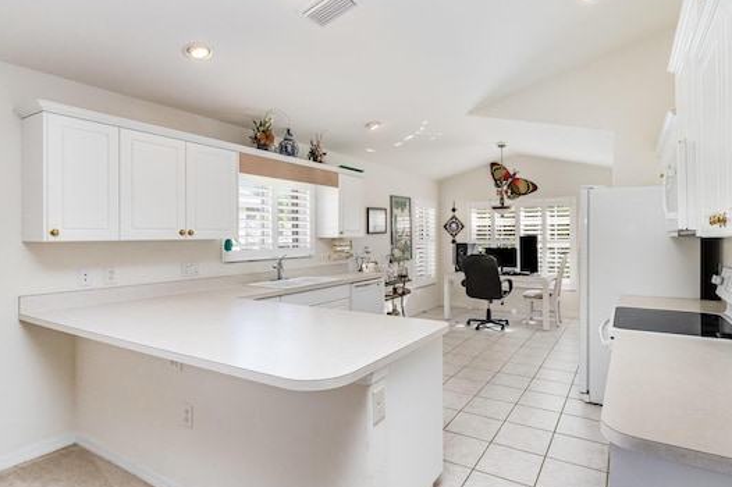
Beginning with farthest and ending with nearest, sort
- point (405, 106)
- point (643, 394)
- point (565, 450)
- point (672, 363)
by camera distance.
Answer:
point (405, 106) > point (565, 450) > point (672, 363) > point (643, 394)

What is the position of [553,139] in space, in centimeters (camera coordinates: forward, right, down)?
(458, 222, -123)

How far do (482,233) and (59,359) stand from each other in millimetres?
5812

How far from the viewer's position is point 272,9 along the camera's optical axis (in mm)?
2192

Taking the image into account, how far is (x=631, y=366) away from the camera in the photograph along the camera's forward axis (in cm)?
135

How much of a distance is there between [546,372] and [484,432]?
143 centimetres

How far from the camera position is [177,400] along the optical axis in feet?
6.90

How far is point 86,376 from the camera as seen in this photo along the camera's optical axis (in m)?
2.67

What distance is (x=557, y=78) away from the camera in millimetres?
3687

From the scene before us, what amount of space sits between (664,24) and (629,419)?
3617 mm

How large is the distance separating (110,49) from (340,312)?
1.93m

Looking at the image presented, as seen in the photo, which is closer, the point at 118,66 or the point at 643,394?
the point at 643,394

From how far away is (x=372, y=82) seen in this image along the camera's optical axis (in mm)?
3175

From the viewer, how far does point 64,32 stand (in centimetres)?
218

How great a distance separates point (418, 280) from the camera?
21.4ft

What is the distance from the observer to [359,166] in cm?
521

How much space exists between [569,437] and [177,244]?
3.08 m

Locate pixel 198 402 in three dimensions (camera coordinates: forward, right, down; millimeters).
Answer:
(2014, -793, 761)

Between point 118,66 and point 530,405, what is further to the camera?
point 530,405

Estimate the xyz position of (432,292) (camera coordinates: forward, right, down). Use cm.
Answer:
(693, 117, 85)

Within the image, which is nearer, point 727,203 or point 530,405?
point 727,203

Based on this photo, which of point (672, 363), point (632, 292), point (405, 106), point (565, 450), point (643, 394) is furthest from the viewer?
point (405, 106)

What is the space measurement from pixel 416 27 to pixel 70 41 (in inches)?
76.1
